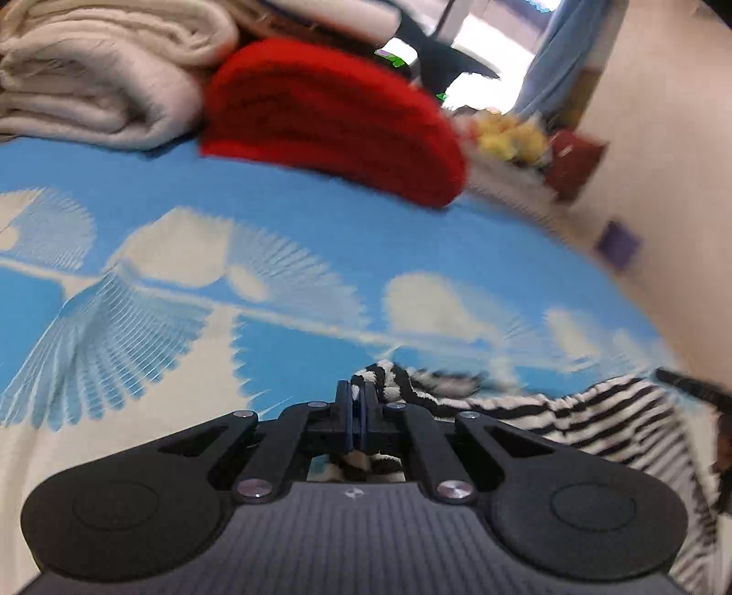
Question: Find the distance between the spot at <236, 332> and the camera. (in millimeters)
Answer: about 264 millimeters

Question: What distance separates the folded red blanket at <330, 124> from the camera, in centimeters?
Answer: about 56.9 centimeters

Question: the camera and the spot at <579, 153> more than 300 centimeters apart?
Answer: no

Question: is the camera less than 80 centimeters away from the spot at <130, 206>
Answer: yes

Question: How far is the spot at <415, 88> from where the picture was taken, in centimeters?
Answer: about 60.2 centimeters

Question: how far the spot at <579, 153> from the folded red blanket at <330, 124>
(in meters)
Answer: about 1.313 meters

